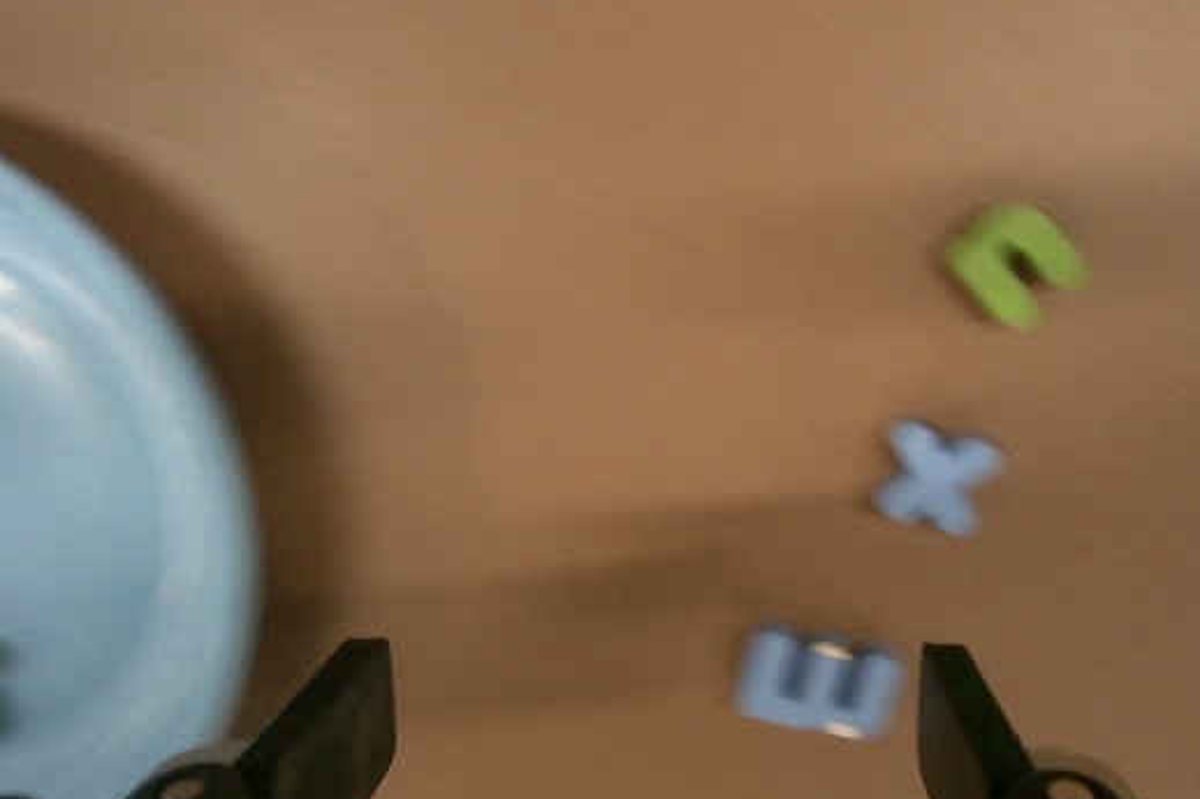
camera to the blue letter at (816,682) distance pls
Around 225 millimetres.
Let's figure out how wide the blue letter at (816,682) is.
Around 24 millimetres.
